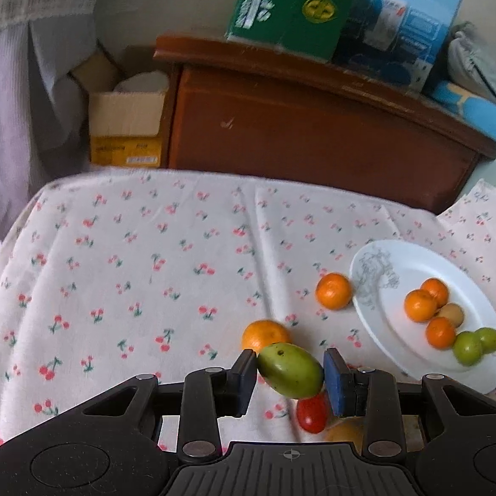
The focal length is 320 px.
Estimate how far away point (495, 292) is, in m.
0.377
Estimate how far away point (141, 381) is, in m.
0.088
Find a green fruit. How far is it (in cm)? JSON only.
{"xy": [286, 367], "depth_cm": 13.7}
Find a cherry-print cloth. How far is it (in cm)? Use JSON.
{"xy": [123, 274], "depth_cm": 22.9}
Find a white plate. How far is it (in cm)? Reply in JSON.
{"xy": [387, 269], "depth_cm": 32.8}
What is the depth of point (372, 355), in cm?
25.0
